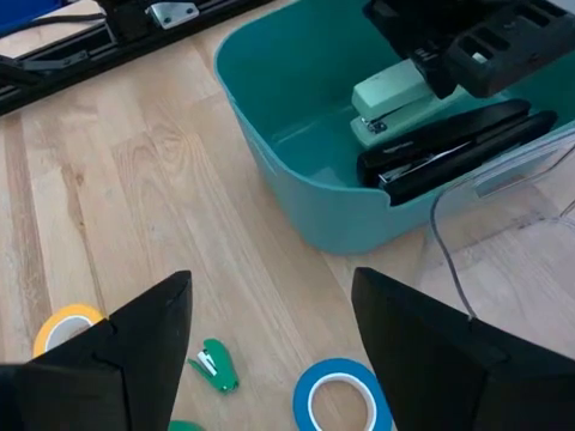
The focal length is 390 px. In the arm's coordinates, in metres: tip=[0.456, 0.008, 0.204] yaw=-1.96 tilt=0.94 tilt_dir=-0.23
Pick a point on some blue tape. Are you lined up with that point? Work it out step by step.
Blue tape: pixel (332, 370)
Going straight down, the gripper lands at: (305, 387)
Offset right in the picture ≈ 0.019 m
Offset up in the picture ≈ 0.010 m
Picture right, in the arm's axes = (cos(yaw), sin(yaw)) = (cos(-1.96), sin(-1.96)) = (-0.379, -0.925)
Picture up, in the arm's axes = (-sin(yaw), cos(yaw)) = (0.925, -0.379)
Move = offset right × picture right + offset up × picture up = 0.019 × (-0.379, -0.925) + 0.010 × (0.925, -0.379) = (0.002, -0.021) m
Target = tip + move = (0.456, 0.008) + (0.002, -0.021) = (0.458, -0.013) m
Distance to move = √(0.002² + (-0.021)²) = 0.021 m
Lined up (within 0.02 m)? 0.021 ≥ 0.02, so no
